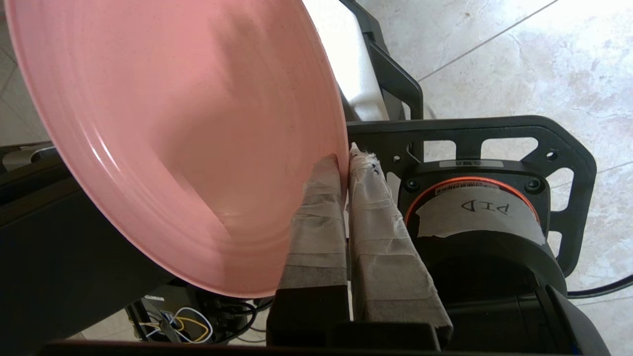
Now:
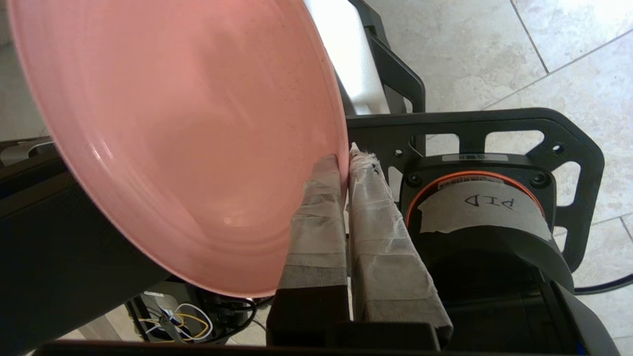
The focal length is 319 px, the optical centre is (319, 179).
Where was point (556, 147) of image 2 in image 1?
moved
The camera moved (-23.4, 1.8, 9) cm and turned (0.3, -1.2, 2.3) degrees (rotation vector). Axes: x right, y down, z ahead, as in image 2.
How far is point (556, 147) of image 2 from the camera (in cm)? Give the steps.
In image 1: it moved, so can't triangulate
Estimated depth ≈ 20.8 cm
